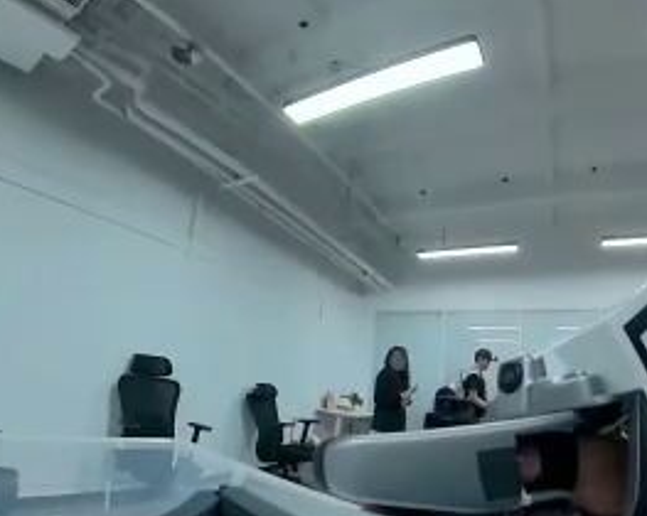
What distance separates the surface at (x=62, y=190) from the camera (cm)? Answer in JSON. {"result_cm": 217}
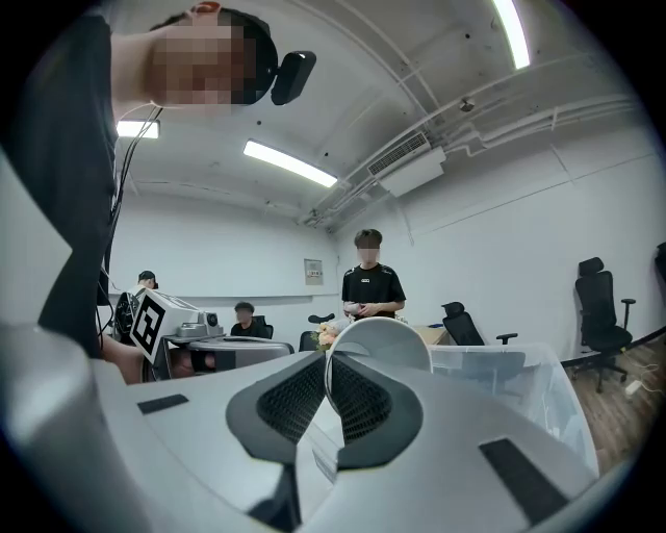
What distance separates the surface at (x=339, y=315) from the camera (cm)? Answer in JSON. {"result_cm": 355}
